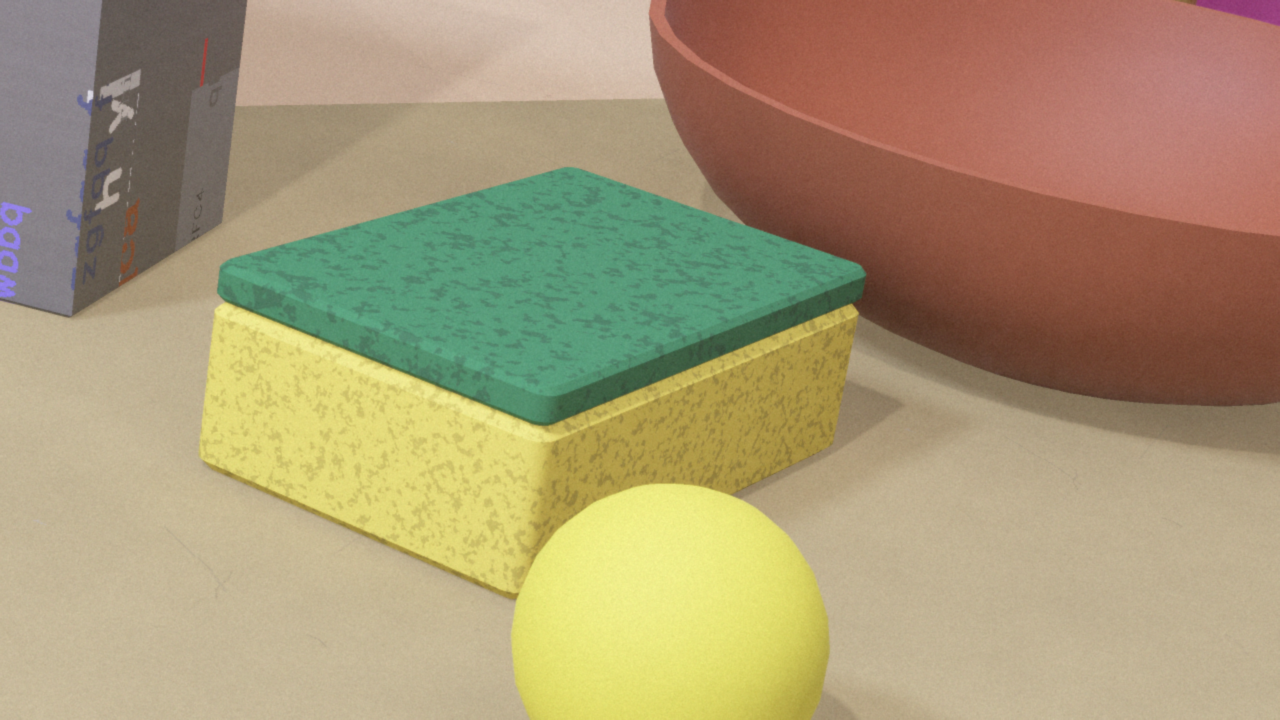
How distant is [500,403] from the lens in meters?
0.395

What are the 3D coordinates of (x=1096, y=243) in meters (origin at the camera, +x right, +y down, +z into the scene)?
(0.075, -0.019, 0.465)

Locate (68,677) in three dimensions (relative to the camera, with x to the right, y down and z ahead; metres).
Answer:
(-0.073, 0.041, 0.362)

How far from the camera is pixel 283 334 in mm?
415

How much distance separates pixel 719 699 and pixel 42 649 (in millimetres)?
93

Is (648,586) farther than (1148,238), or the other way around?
(1148,238)

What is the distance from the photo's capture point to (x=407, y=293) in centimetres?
41.9

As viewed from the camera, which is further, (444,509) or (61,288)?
(61,288)

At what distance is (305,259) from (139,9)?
7.5 centimetres

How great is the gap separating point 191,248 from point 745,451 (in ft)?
0.427

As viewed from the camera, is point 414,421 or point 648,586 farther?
point 414,421

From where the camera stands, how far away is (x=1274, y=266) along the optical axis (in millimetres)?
465

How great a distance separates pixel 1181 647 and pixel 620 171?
0.225 meters

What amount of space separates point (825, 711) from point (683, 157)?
0.265 m

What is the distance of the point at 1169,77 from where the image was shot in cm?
63.0

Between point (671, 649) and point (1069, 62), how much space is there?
0.329m

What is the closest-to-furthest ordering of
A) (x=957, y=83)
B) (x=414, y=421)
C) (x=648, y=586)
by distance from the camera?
(x=648, y=586)
(x=414, y=421)
(x=957, y=83)

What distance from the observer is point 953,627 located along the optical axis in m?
0.420

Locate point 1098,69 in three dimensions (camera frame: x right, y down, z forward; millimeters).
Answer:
(103, -65, 632)

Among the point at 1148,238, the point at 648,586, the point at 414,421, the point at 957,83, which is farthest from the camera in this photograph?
the point at 957,83

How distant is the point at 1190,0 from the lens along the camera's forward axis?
157.4 cm

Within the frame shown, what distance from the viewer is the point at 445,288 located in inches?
16.69

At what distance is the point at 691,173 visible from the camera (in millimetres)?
624
